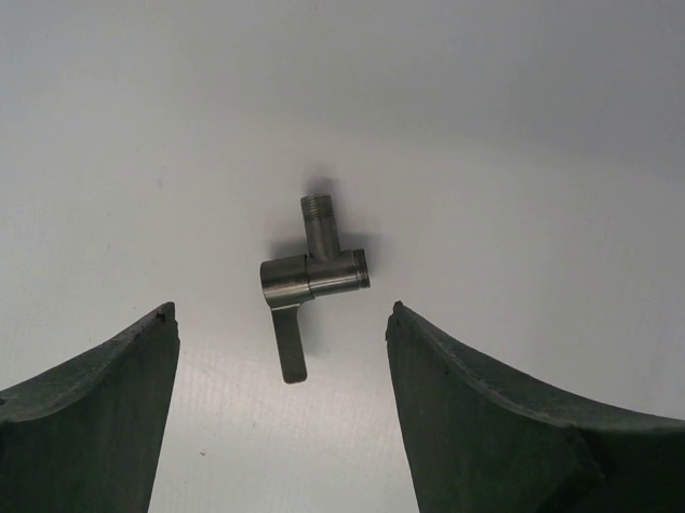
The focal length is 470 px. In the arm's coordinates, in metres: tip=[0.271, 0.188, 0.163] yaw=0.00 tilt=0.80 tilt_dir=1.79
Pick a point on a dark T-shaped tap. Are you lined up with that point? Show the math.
Dark T-shaped tap: pixel (313, 270)
Going straight down, the gripper lands at: (331, 261)
Offset right in the image ~ -0.010 m
Offset up in the image ~ -0.005 m
Image right, in the arm's axes = (cos(yaw), sin(yaw)) = (cos(0.00), sin(0.00)) = (1.000, 0.000)
Image up, in the arm's axes = (-sin(yaw), cos(yaw)) = (0.000, 1.000)
Move = offset right * image right + offset up * image up = -0.010 * (1.000, 0.000) + (-0.005) * (0.000, 1.000) = (-0.010, -0.005) m
Goal = tip + move = (0.271, 0.188) + (-0.010, -0.005) = (0.261, 0.183) m
Distance to move = sqrt((-0.010)**2 + (-0.005)**2) = 0.011 m
Lined up (within 0.02 m)? 0.011 < 0.02, so yes
